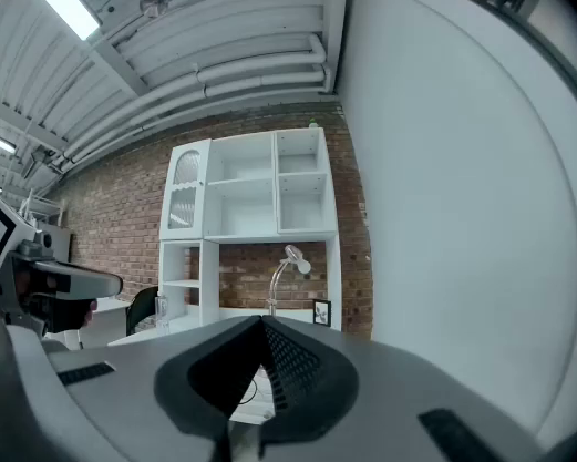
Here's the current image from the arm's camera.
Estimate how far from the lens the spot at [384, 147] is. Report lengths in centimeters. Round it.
84cm
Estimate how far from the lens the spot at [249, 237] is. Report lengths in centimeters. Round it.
83cm
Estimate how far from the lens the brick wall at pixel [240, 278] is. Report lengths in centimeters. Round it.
107cm
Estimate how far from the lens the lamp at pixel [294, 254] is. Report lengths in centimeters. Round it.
61cm
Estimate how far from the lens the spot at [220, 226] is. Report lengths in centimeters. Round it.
105cm
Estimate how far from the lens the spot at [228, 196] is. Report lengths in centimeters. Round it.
107cm
